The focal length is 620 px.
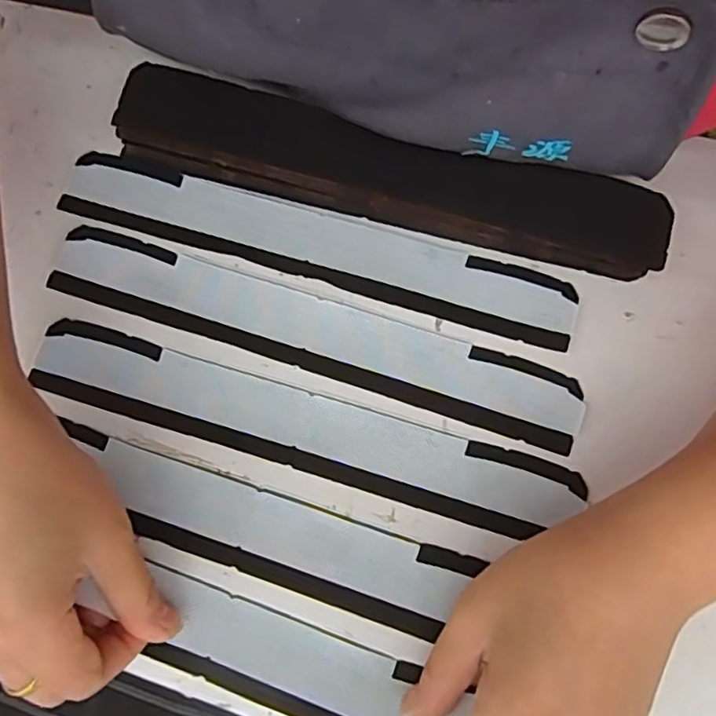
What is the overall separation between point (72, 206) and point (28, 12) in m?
0.121

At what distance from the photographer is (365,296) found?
0.995 ft

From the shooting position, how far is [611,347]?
29.5cm

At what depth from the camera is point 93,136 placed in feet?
1.076

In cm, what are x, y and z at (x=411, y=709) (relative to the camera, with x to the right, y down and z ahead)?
(2.1, 13.8, 24.5)

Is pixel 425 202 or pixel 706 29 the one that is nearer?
pixel 706 29

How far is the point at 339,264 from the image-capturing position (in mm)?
312

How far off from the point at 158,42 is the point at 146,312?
4.73 inches

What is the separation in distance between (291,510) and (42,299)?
160 millimetres

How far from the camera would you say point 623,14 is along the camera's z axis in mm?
180

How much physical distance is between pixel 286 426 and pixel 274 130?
0.451ft

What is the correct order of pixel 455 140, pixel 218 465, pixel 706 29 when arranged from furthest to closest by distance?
pixel 218 465 > pixel 455 140 > pixel 706 29

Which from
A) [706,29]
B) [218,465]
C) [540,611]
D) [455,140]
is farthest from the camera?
[218,465]

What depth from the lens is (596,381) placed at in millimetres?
289

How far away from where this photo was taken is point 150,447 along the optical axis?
28.9 cm

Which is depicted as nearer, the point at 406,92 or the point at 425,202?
the point at 406,92

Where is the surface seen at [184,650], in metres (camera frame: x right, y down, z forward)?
(-0.073, 0.123, 0.263)

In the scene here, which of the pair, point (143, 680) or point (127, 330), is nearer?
point (143, 680)

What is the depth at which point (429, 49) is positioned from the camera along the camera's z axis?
0.196 metres

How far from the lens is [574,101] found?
0.698 feet

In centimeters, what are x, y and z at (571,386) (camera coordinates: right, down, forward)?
(9.9, 1.3, 28.9)

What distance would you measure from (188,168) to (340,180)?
8.4 cm

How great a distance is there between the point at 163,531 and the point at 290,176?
17.3cm
